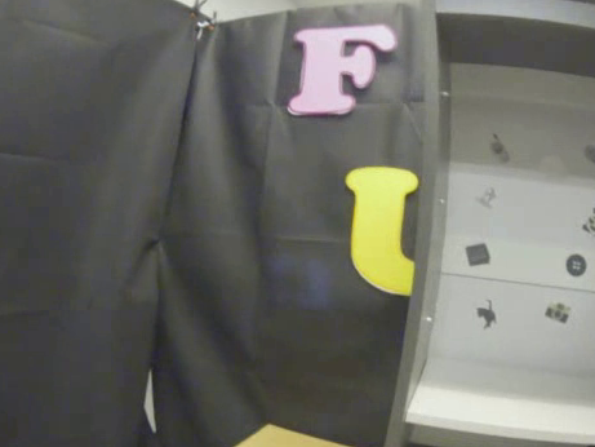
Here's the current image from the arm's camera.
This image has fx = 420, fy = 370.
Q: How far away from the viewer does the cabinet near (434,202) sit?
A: 50.6 cm
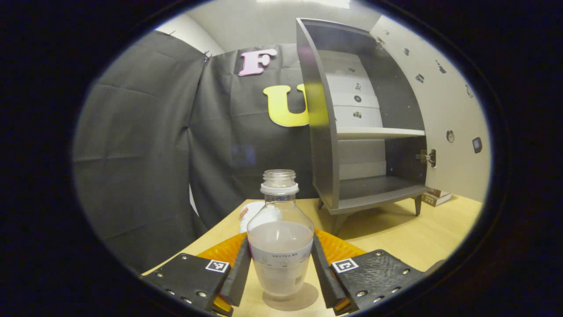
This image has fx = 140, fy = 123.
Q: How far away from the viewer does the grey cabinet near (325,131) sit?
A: 39.7 cm
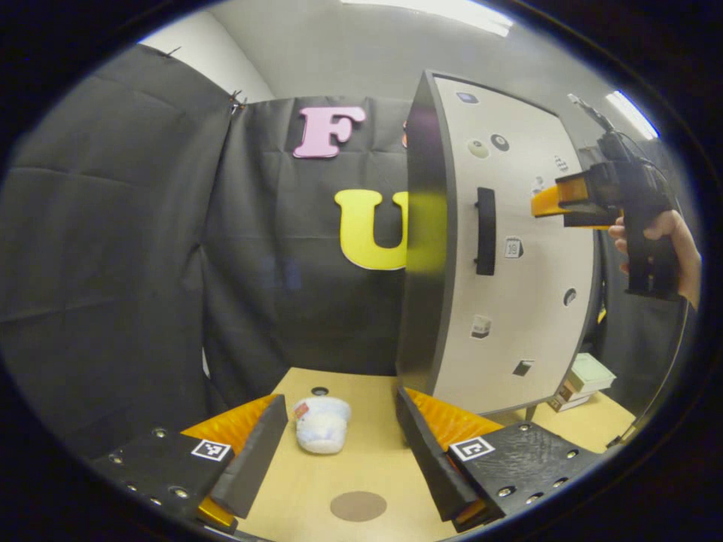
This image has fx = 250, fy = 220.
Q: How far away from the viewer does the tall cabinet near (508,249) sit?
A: 42.1 cm
